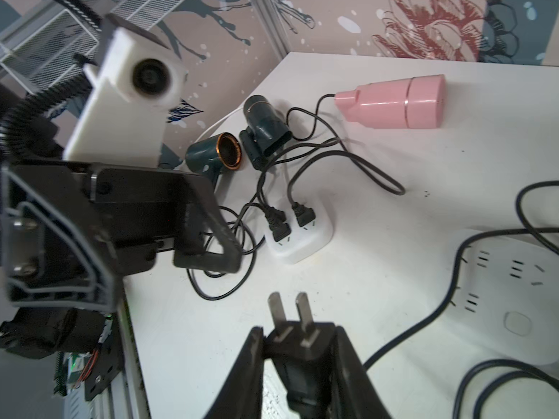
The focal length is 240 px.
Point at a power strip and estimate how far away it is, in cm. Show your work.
Location: (513, 297)
Opposite edges: (496, 351), (536, 245)
Apparent size = √((536 − 496)² + (351 − 245)²) = 113 px
Actual size ≈ 9.7 cm
Depth = focal length × actual size ÷ apparent size = 240 × 9.7 ÷ 113 = 20.6 cm
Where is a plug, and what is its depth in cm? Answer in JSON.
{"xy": [294, 364], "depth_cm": 7.9}
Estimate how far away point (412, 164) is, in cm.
35.2
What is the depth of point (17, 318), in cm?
34.2
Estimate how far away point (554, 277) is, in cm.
20.9
